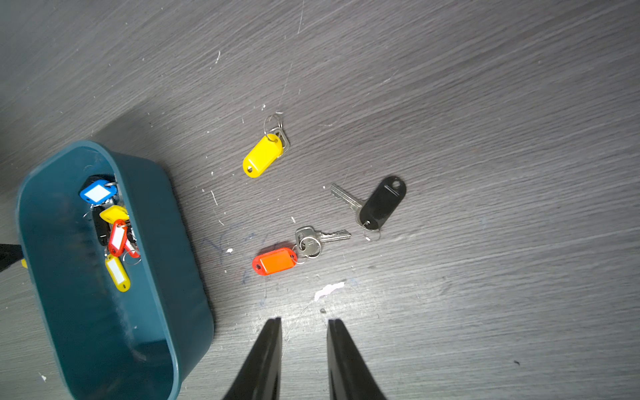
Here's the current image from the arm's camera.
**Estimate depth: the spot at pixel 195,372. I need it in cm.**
28.0 centimetres.

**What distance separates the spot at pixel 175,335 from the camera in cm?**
19.9 centimetres.

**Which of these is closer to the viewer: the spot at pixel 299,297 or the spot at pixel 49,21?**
The spot at pixel 299,297.

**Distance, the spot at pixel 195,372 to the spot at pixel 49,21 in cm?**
49.4 centimetres.

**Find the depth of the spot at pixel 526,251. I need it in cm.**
17.1 centimetres.

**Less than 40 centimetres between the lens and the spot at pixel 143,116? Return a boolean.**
True

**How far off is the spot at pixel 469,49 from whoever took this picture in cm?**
17.3 centimetres.

